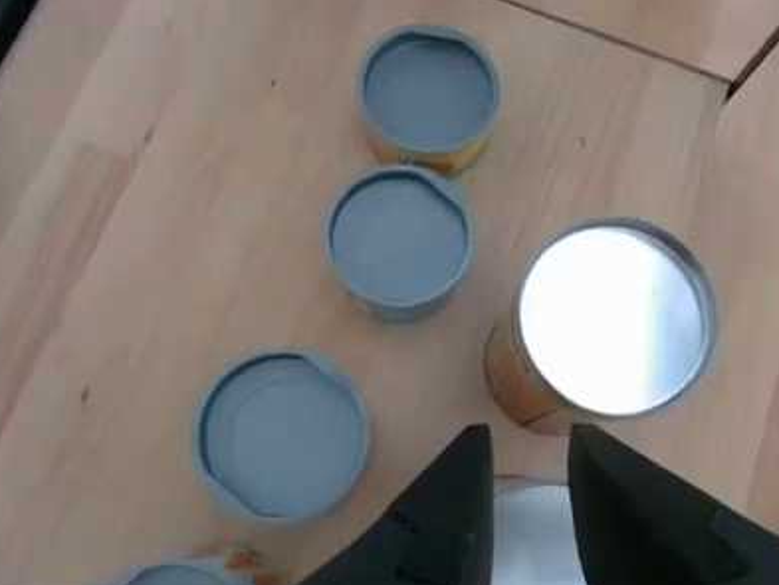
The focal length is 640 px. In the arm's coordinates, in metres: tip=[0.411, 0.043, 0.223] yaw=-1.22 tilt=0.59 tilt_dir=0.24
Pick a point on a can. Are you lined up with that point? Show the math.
Can: at (603, 334)
Going straight down, the gripper lands at: (472, 484)
Offset right in the image ≈ 0.035 m
Offset up in the image ≈ 0.046 m
Image right, in the arm's axes = (cos(yaw), sin(yaw)) = (cos(-1.22), sin(-1.22)) = (0.344, -0.939)
Image up, in the arm's axes = (-sin(yaw), cos(yaw)) = (0.939, 0.344)
Move = offset right × image right + offset up × image up = 0.035 × (0.344, -0.939) + 0.046 × (0.939, 0.344) = (0.055, -0.017) m
Target = tip + move = (0.411, 0.043) + (0.055, -0.017) = (0.466, 0.026) m
Distance to move = √(0.055² + (-0.017)²) = 0.058 m
Lined up (within 0.02 m)? 0.058 ≥ 0.02, so no
